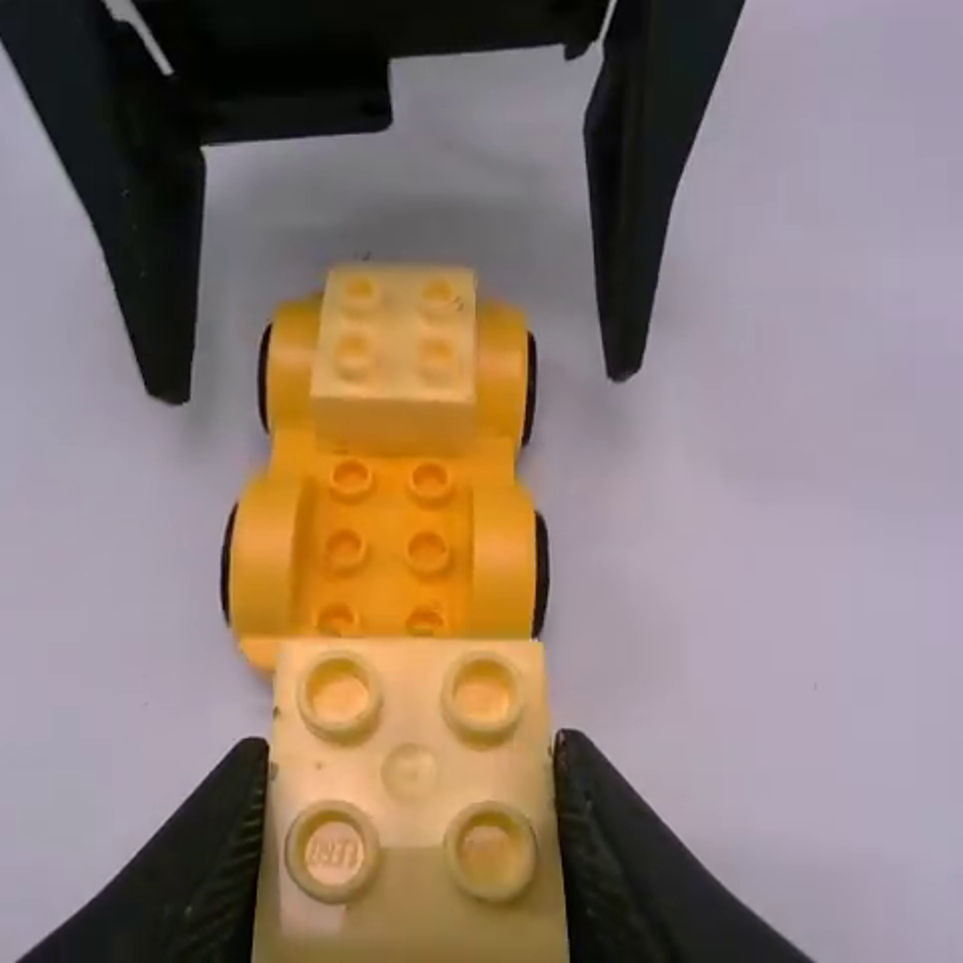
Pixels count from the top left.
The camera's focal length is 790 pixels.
<question>Under 4 in from my fingertips to the car at x=390, y=534?
Options: No | Yes</question>
<answer>Yes</answer>
